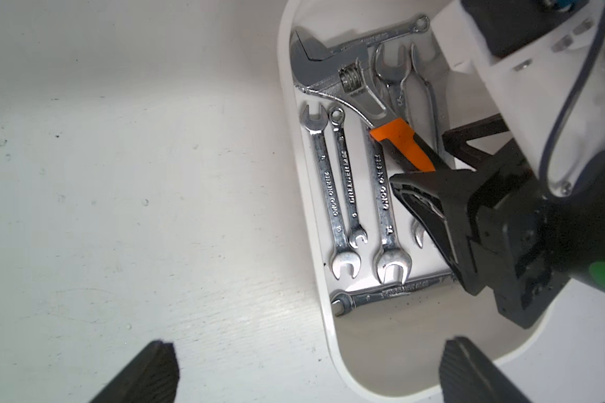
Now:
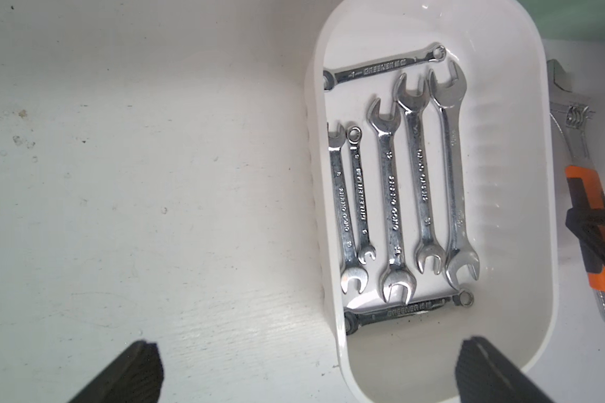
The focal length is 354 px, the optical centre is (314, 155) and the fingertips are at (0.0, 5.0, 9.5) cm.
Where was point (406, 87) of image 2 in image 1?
[385, 60]
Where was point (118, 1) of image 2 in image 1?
out of view
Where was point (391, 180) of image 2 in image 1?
[378, 158]
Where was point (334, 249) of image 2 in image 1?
[318, 236]
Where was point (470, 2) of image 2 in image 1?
out of view
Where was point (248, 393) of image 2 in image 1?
[243, 383]
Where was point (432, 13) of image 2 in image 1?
out of view
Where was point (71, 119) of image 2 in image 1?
[42, 114]
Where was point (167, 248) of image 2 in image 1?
[150, 241]
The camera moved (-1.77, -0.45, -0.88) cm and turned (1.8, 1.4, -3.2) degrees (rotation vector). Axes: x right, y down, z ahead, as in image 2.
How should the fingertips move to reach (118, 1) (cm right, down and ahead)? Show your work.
Same point in image 1: out of view, so can't triangulate
Depth by eye ≈ 22.5 cm
Right of the camera ≈ -12.5 cm
Down from the camera ≈ -9.1 cm
From the fingertips = (right, down, depth) - fingertips = (-12.5, -9.1, 22.5) - (0.0, 5.0, 9.5) = (-12.5, -14.1, 13.0) cm
Would closing now pinch that exact spot? no
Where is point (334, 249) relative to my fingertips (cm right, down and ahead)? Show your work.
Same point in image 1: (318, 236)
Lens distortion: small
Without the rotation = (318, 236) rotated by (-1.8, -1.4, 3.2) degrees = (304, 248)
Parallax in x = 304 - 334 = -30 px
Pixels from centre = 304 - 314 = -10 px
Depth = (focal length * move right - pixels from centre * move ahead) / parallax = (354 * (-1.77) - (-10) * (-0.88)) / (-30) = (-626.58 - 8.8) / (-30) = -635.38 / (-30) = 21.2 cm
Right of the camera ≈ 1.2 cm
Down from the camera ≈ 5.3 cm
From the fingertips = (right, down, depth) - fingertips = (1.2, 5.3, 21.2) - (0.0, 5.0, 9.5) = (1.2, 0.3, 11.7) cm
Would closing now pinch that exact spot? no
